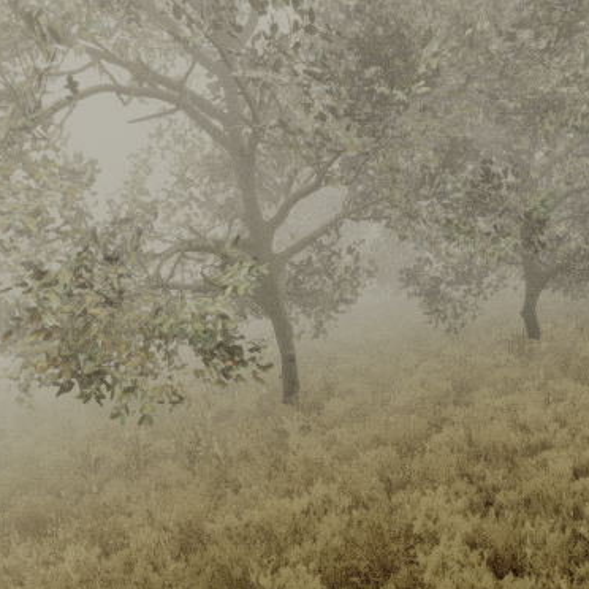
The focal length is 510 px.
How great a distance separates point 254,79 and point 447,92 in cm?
537

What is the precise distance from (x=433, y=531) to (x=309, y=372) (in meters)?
9.01

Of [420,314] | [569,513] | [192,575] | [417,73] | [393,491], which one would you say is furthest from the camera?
[420,314]

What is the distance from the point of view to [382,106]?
832cm

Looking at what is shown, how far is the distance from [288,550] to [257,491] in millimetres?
1944

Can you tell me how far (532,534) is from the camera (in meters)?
4.24

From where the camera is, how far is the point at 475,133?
14662 millimetres

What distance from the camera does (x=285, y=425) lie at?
28.1ft

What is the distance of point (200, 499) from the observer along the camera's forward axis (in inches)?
229

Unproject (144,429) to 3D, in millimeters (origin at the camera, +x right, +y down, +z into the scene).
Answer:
(-3070, 2853, 10700)

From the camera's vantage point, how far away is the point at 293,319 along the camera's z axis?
49.9ft

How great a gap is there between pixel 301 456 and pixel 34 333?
11.9 ft

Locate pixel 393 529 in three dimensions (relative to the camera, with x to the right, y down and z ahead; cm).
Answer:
(91, 216, 444)

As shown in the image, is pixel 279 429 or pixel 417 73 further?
pixel 279 429

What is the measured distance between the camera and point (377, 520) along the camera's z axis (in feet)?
14.5

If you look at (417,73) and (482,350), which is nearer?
(417,73)

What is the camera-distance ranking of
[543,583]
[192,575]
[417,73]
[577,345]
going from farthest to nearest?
[577,345] > [417,73] > [192,575] > [543,583]

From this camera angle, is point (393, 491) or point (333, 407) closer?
point (393, 491)

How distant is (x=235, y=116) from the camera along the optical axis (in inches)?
424

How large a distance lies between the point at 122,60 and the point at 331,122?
4048mm

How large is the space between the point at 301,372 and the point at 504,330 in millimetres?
5832

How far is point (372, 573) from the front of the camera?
14.0 feet

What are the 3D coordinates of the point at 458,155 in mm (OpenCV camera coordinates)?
(3592, -2976, 10940)
